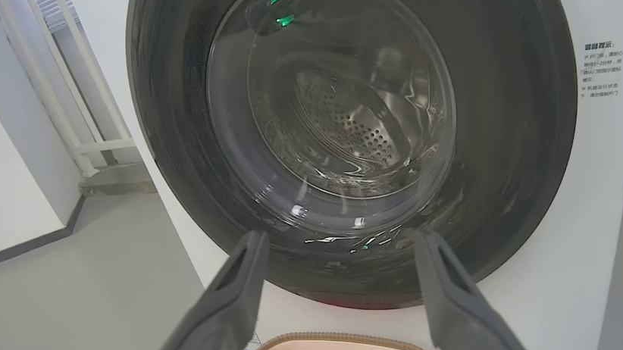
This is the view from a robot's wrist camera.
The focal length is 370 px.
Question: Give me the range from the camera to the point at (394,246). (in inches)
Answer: 16.0 in, roughly.

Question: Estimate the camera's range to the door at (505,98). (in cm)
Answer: Roughly 29.1 cm from the viewpoint.

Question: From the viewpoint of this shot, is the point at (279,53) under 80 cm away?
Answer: yes

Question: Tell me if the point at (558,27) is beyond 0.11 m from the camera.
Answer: yes

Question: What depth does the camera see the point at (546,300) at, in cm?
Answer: The camera is 39.5 cm from the point at (546,300).

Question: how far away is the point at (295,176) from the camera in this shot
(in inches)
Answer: The depth is 19.0 in.

